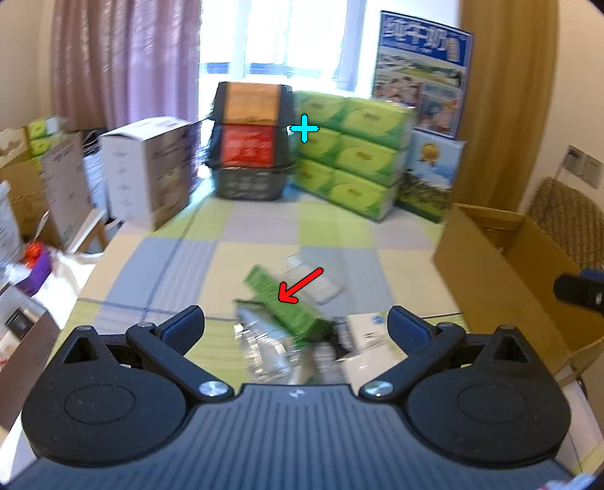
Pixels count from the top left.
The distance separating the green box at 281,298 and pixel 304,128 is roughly four hundred thirty-five millimetres.
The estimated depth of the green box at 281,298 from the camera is three hundred twenty-seven millimetres.
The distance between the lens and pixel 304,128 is six hundred fourteen millimetres.
